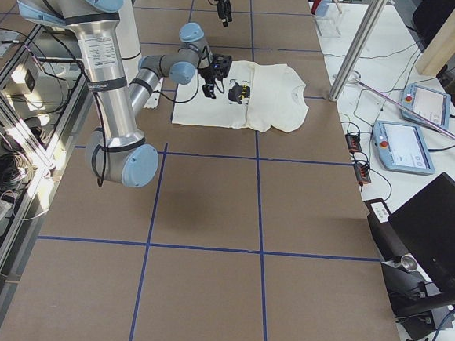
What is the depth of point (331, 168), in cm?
120.6
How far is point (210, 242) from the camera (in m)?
1.024
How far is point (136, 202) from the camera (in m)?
1.115
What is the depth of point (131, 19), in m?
1.159
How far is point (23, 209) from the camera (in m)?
1.886
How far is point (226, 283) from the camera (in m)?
0.948
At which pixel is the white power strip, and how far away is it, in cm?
(2, 207), 184.4 cm
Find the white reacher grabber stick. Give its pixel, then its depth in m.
(354, 76), 1.709 m
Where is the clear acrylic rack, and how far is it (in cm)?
(328, 16), 191.7 cm
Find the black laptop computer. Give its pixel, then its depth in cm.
(424, 226), 87.0 cm
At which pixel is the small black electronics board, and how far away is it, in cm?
(353, 140), 137.3 cm
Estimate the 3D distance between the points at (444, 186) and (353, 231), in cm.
34.3
